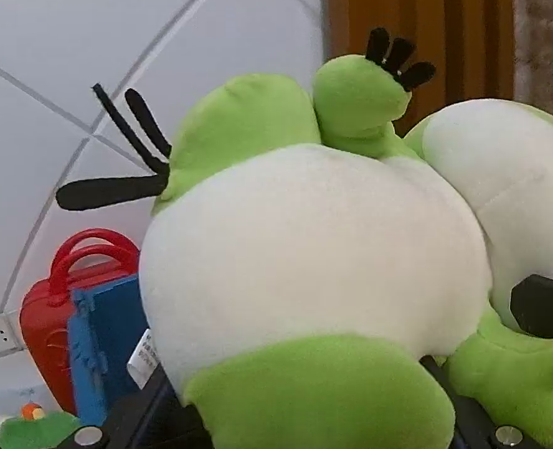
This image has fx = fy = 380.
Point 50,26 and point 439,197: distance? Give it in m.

0.590 meters.

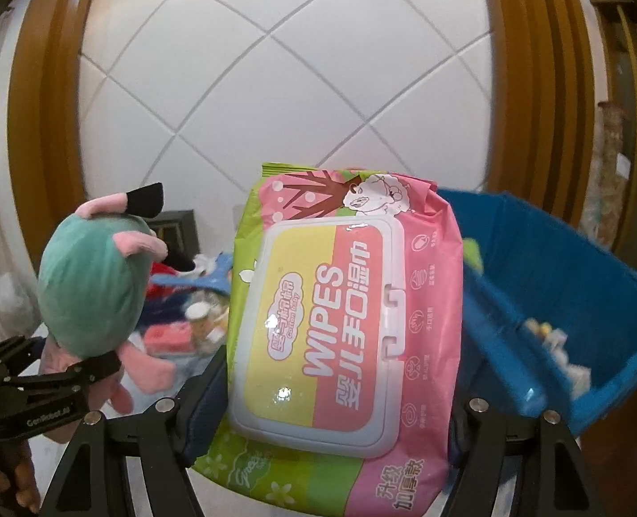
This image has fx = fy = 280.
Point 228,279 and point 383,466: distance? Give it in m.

0.552 meters.

